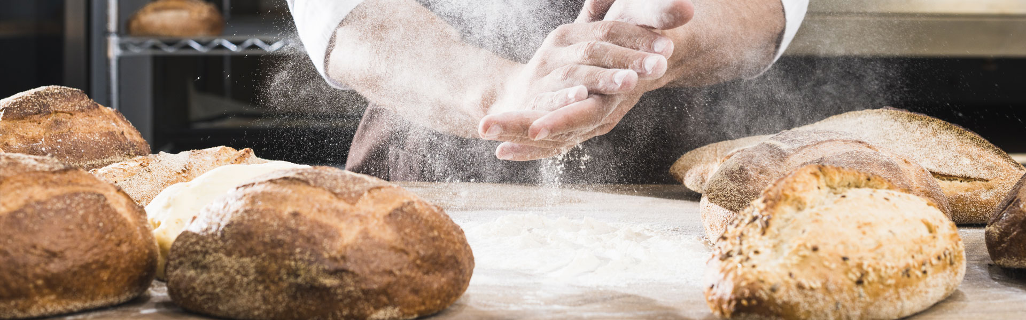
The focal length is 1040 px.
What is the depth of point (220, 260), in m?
0.730
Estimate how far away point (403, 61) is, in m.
1.382
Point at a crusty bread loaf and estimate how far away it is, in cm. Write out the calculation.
Position in the image: (798, 155)
Endpoints: (706, 184), (922, 167)
Span in pixels = √((922 - 706)² + (184 - 167)²) = 217 px
Real span ≈ 20.2 cm
Depth = focal length × real span / span in pixels = 1040 × 20.2 / 217 = 96.8 cm
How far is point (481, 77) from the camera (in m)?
1.335
